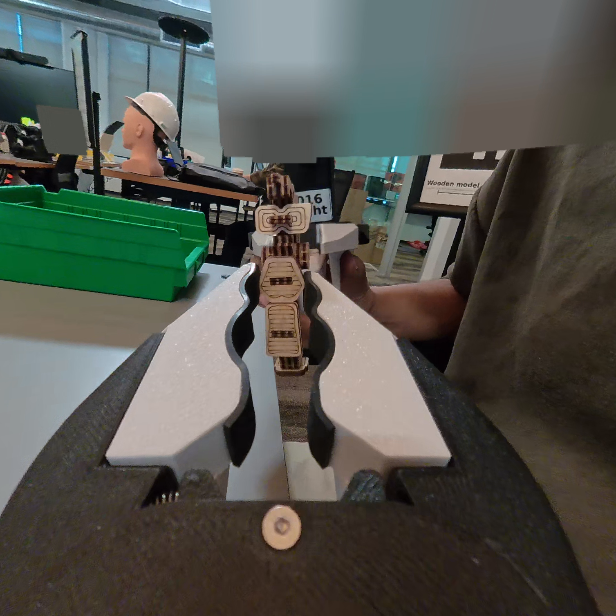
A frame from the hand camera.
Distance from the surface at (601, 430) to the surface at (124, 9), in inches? 275.8
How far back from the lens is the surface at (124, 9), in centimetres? 465.6
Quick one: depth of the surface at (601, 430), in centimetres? 18.4
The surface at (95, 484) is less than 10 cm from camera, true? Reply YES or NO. YES
